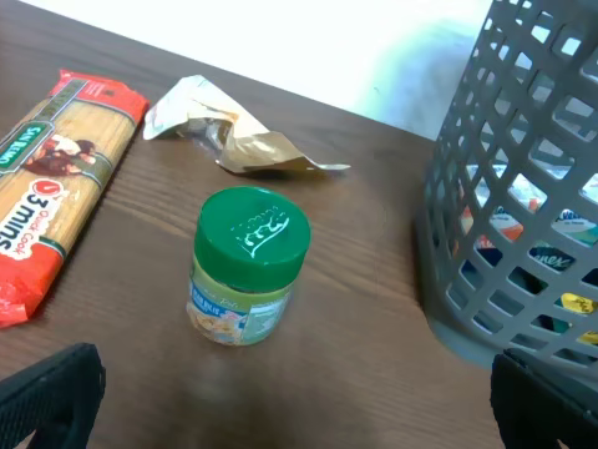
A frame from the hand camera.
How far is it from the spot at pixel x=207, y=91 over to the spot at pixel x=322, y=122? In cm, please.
About 18.6 cm, straight-line.
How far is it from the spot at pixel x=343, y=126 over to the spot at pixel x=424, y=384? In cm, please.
About 37.7 cm, straight-line.
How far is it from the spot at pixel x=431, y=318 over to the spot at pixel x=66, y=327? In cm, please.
About 26.0 cm, straight-line.
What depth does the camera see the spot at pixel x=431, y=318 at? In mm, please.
Approximately 323 mm.
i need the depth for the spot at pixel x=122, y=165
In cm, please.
About 37.1 cm.
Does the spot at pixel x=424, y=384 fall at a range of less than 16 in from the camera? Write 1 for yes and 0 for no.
1
